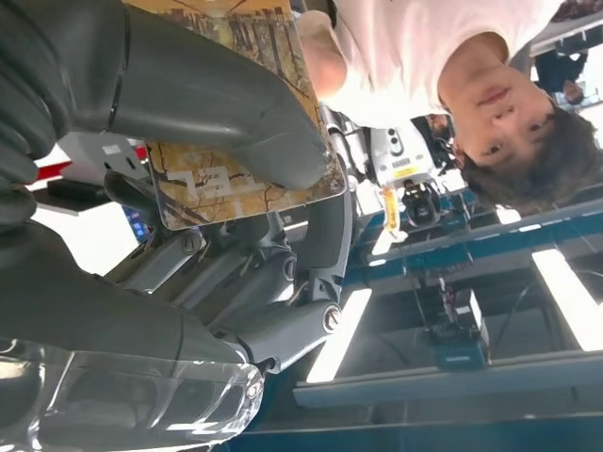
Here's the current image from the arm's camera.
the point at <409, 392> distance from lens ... 220 cm
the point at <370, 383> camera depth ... 230 cm
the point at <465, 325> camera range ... 191 cm
